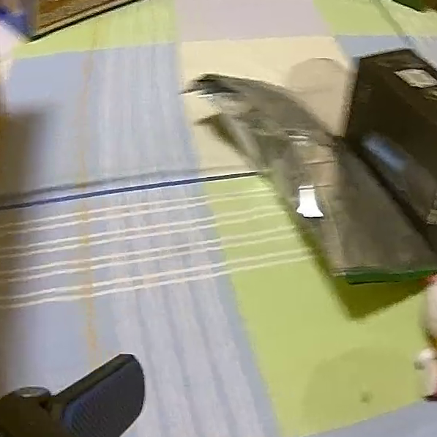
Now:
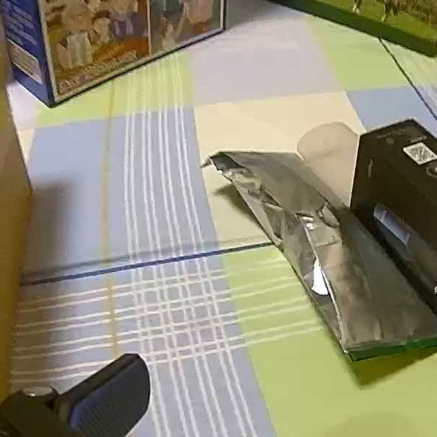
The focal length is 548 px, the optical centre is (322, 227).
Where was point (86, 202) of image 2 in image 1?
[62, 128]
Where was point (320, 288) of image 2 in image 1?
[310, 210]
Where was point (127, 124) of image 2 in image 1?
[108, 56]
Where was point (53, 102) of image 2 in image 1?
[32, 35]
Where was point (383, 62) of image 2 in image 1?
[371, 12]
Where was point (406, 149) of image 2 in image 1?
[401, 74]
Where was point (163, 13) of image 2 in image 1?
out of view
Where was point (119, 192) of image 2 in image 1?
[97, 120]
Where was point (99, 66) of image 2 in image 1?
[82, 2]
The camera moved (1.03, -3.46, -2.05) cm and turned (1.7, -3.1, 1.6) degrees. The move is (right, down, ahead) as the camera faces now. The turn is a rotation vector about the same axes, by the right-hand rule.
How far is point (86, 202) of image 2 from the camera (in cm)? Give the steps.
In image 1: (62, 128)
Lens distortion: too large to triangulate
Depth ≈ 37.6 cm
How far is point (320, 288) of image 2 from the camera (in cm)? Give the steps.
In image 1: (310, 210)
Lens distortion: small
Corrected for the turn = (310, 210) rotated by (-1.7, 3.1, -1.6) degrees = (339, 226)
Shift in y = 226 - 288 = -62 px
Pixels from centre = 226 - 227 = -1 px
Depth = (focal length * move down - pixels from centre * move ahead) / shift = (548 * (-3.46) - (-1) * (-2.05)) / (-62) = (-1896.08 - 2.05) / (-62) = -1898.13 / (-62) = 30.6 cm
